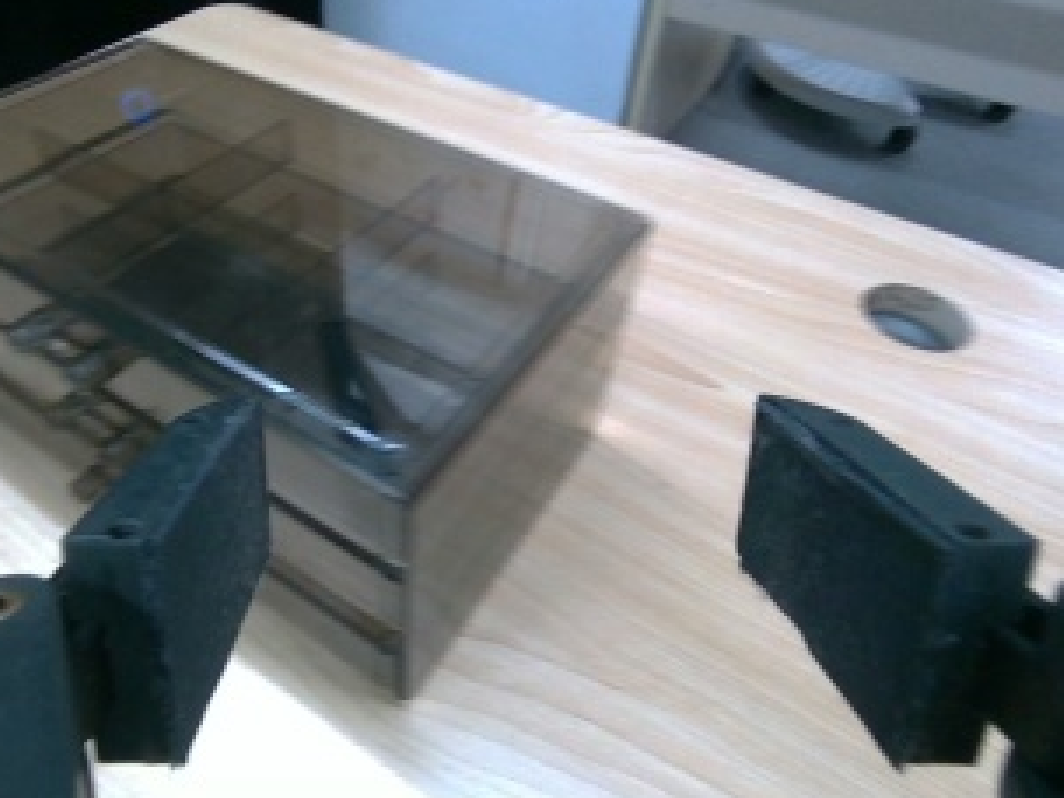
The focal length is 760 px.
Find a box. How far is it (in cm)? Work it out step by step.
Location: (169, 239)
Edge pixels: (82, 495), (327, 103)
Span in pixels = sqrt((327 - 82)**2 + (495 - 103)**2) = 462 px
Physical span ~ 16.6 cm
Distance from the camera = focal length * physical span / span in pixels = 760 * 16.6 / 462 = 27.3 cm
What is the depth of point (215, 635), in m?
0.081
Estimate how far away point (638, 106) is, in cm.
141.4
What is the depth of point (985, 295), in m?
0.376
